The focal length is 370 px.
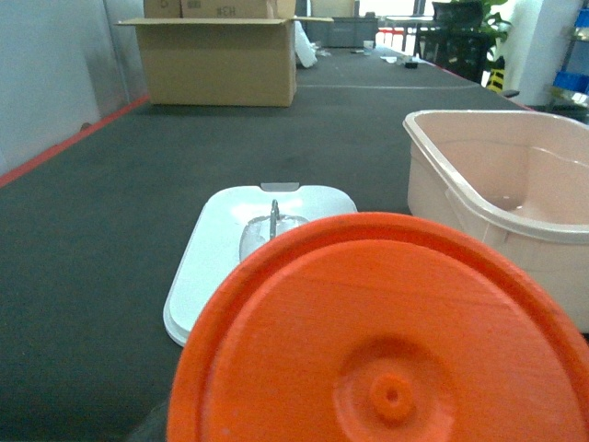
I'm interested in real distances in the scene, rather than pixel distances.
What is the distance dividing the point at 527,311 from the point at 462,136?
531 mm

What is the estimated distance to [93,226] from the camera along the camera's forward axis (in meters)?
0.560

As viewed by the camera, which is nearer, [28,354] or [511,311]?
[511,311]

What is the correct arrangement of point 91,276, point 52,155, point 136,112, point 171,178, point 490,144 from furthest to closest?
1. point 136,112
2. point 52,155
3. point 171,178
4. point 490,144
5. point 91,276

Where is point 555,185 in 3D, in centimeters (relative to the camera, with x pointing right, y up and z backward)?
(35.3, 6.3, -51.5)

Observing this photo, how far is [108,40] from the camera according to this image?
1.132 meters

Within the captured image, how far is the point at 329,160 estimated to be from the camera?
79.3 centimetres

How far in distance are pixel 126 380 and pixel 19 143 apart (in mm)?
711

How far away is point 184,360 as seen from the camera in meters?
0.074

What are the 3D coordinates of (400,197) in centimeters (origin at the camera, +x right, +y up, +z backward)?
(16.8, 5.7, -63.9)

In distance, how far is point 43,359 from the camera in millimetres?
351

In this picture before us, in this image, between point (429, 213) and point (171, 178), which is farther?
point (171, 178)

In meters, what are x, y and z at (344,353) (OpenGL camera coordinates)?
(0.008, -0.025, -0.075)

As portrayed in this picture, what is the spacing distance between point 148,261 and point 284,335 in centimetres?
45.6

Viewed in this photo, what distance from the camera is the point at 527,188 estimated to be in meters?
0.566

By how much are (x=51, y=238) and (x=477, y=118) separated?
2.083 feet

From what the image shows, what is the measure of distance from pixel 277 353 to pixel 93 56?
1258 mm

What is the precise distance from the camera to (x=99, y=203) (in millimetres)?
624

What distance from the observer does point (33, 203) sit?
0.623m

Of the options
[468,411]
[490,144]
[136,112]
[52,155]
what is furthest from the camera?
[136,112]

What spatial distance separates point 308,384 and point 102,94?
4.151 feet

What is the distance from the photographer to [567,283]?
0.313m

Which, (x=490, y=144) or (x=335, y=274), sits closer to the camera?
(x=335, y=274)
